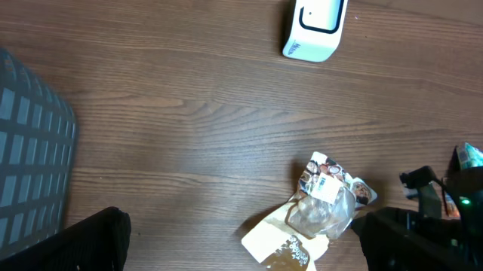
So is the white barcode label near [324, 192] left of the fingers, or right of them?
right
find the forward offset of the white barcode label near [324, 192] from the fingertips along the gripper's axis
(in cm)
24
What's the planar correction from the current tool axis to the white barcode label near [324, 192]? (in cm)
right: 13, down: 18
